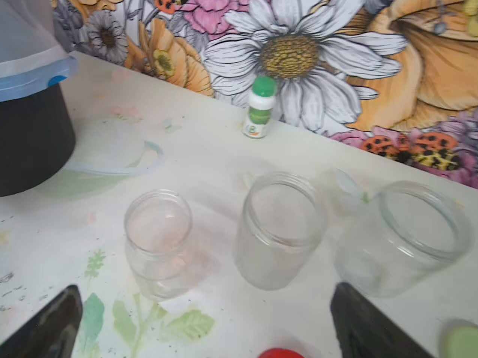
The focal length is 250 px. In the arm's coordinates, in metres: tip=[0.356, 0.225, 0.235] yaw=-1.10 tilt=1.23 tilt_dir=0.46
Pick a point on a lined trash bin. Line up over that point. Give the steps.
Lined trash bin: pixel (7, 149)
Where the gripper would land: below the image
Offset right in the image ≈ -0.248 m
Offset up in the image ≈ 0.190 m
Image right, in the arm's axes = (cos(yaw), sin(yaw)) = (cos(-1.10), sin(-1.10)) = (0.454, -0.891)
Image up, in the arm's axes = (-sin(yaw), cos(yaw)) = (0.891, 0.454)
Move = offset right * image right + offset up * image up = -0.248 * (0.454, -0.891) + 0.190 * (0.891, 0.454) = (0.057, 0.307) m
New position = tip + move = (0.356, 0.225) + (0.057, 0.307) = (0.413, 0.532) m
Length of the move = sqrt(0.057^2 + 0.307^2) = 0.312 m
Lined up to begin with (within 0.02 m)? 0.312 >= 0.02, so no
